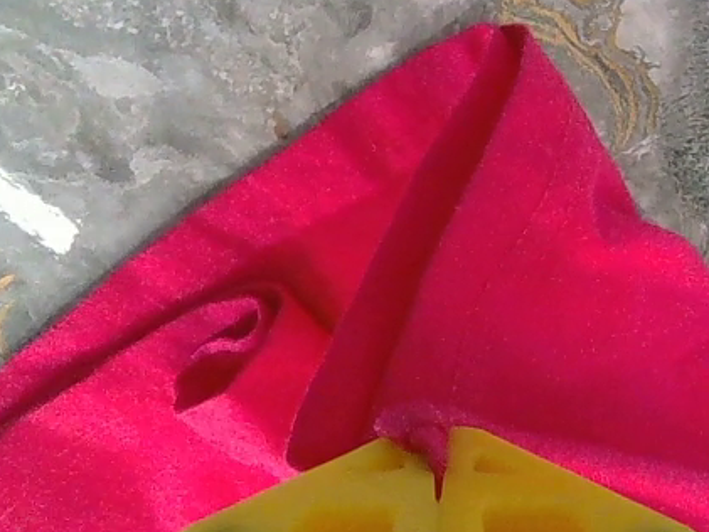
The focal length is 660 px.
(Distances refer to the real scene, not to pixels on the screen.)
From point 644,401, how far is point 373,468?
0.136 metres

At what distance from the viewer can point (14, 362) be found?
16.3 cm

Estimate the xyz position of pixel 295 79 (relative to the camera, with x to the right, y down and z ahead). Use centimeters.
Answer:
(-1.2, -4.0, 14.1)

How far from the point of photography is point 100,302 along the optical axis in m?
0.159

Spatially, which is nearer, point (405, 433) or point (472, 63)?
point (405, 433)

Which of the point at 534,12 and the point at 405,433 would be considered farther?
the point at 534,12

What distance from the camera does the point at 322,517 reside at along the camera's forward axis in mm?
74

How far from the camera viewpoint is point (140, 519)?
0.602 ft

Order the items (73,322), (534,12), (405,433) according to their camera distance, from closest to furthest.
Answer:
(405,433) < (534,12) < (73,322)

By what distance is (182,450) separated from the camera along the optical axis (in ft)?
0.577

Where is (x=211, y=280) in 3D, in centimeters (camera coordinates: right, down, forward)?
(-3.3, 0.3, 15.9)

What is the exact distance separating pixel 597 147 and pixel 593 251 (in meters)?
0.027

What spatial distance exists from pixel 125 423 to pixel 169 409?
0.011m

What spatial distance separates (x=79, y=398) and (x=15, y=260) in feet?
0.119

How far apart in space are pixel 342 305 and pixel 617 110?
0.082 m

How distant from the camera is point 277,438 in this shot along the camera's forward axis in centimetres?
16.1

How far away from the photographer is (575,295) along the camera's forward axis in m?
0.168

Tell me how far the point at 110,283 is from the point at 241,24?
0.217 ft

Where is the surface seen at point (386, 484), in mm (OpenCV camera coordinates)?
(4, 24, 76)

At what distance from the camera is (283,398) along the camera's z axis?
0.160 m

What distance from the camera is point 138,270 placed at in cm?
15.6

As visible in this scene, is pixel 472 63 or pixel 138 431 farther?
pixel 138 431

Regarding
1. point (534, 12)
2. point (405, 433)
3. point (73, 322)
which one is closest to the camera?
point (405, 433)
